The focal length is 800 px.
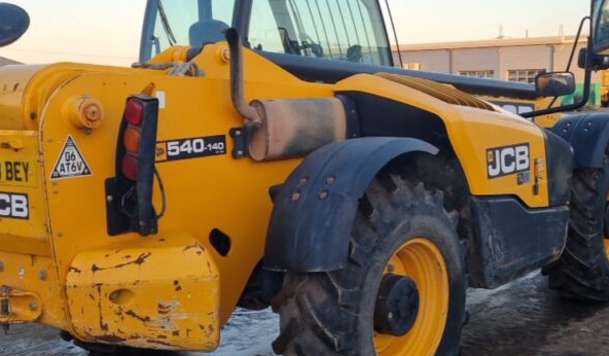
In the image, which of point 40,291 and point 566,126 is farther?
point 566,126

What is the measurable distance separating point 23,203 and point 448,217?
182 centimetres

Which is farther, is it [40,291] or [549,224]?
[549,224]

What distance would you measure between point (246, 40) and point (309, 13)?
0.50 meters

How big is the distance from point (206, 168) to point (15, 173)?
0.74 m

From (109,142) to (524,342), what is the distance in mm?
2665

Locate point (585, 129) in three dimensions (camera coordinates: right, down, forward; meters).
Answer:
(1.84, -0.32, 5.24)

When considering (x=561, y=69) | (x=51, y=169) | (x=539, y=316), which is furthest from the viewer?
(x=561, y=69)

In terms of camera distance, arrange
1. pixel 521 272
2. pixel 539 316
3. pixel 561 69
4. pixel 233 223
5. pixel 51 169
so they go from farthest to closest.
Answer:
pixel 561 69, pixel 539 316, pixel 521 272, pixel 233 223, pixel 51 169

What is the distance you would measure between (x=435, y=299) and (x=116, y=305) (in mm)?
1483

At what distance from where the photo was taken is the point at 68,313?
2.91 meters

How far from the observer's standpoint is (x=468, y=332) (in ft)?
15.2

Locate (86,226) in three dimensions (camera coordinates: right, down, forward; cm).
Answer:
(-80, 18, 293)

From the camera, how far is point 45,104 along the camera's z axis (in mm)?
2826

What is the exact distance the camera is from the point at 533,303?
5.31 meters

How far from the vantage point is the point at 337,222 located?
121 inches

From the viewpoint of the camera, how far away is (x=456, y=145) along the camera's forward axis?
12.6 feet

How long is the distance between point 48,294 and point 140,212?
485 millimetres

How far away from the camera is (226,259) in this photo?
3.36 m

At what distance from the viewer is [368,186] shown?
10.8ft

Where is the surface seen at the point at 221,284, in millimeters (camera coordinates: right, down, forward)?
(-345, 443, 3335)

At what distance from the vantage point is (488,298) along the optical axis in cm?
543

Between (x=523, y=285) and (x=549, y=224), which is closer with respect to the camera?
(x=549, y=224)
